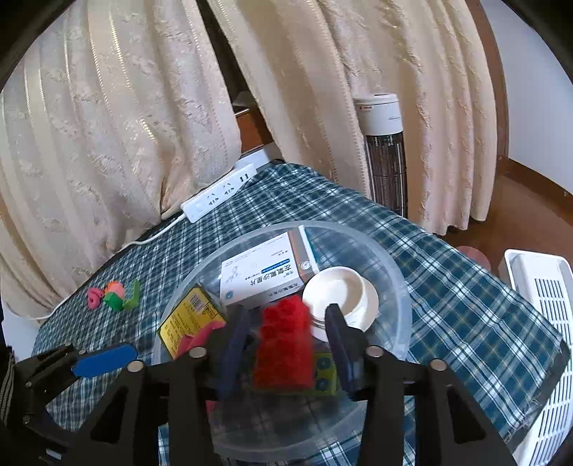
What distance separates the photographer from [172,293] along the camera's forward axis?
0.897 ft

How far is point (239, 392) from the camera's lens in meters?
0.148

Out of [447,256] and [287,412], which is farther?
[447,256]

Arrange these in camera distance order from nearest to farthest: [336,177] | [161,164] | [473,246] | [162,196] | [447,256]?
[447,256]
[161,164]
[162,196]
[336,177]
[473,246]

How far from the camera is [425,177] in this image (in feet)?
2.107

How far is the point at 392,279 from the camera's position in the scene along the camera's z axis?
0.146 metres

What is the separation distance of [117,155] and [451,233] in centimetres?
148.0

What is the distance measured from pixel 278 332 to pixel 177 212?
0.475m

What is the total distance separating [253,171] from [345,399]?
1.514 ft

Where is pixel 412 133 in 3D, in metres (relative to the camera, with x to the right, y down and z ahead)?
(0.415, -0.394, 0.575)

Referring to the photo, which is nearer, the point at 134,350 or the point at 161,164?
the point at 134,350

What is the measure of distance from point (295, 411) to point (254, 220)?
0.278 meters

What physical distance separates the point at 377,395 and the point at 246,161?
20.69 inches

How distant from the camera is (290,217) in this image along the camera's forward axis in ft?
1.018

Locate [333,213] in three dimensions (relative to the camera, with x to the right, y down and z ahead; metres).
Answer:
(0.060, -0.051, 0.283)

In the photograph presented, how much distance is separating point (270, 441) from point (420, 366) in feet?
0.384

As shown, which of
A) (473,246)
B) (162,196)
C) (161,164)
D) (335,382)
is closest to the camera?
(335,382)

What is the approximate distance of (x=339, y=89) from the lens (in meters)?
0.349

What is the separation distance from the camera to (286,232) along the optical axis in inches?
8.84

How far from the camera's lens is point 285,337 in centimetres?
13.7

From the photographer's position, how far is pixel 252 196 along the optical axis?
40.9 cm

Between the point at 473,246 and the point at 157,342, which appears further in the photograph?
the point at 473,246

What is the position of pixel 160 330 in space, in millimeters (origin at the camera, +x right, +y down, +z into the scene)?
(-116, 71, 168)
